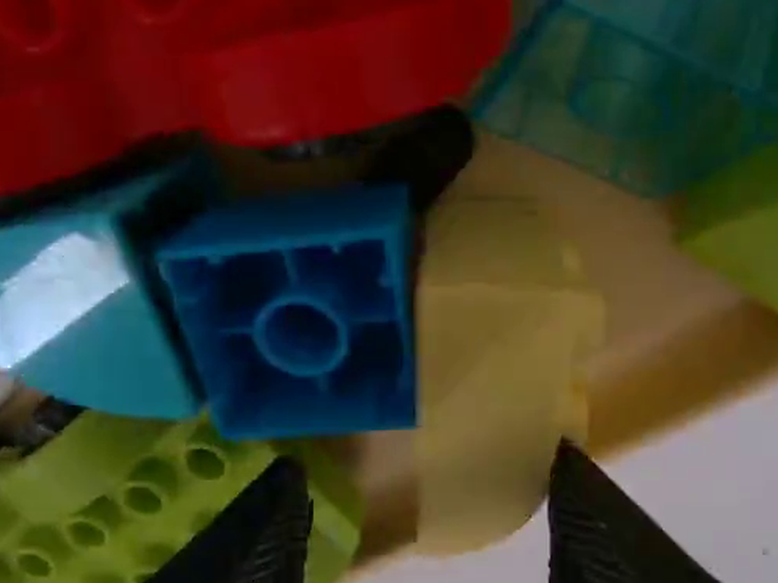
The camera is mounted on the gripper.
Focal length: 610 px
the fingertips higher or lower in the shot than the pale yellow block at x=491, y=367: lower
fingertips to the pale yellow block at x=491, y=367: right by 8 mm, up by 25 mm, back by 4 mm
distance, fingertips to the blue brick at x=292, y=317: 34 mm
